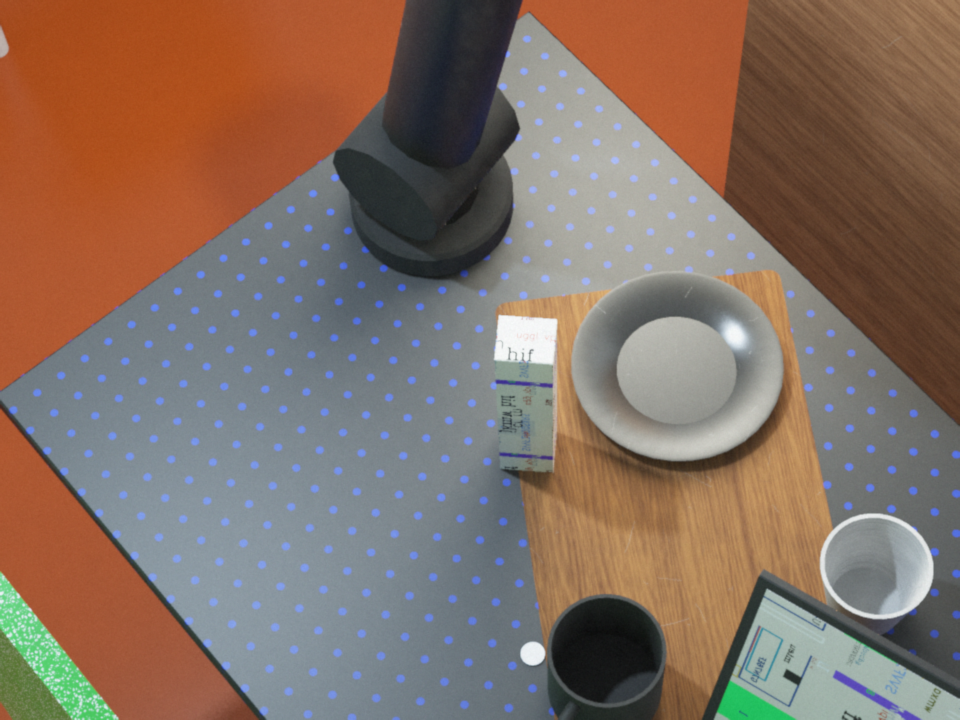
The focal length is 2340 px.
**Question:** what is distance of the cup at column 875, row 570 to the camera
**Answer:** About 6 ft.

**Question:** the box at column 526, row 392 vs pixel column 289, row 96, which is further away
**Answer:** Pixel column 289, row 96.

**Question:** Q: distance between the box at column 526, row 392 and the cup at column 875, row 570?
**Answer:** About 1 ft.

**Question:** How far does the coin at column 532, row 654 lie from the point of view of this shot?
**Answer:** About 6 ft.

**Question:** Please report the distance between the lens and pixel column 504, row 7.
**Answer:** About 5 ft.

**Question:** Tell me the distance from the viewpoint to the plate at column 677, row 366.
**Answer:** About 6 ft.

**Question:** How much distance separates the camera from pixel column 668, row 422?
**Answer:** About 6 ft.

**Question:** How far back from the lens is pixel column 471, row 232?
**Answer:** About 7 ft.

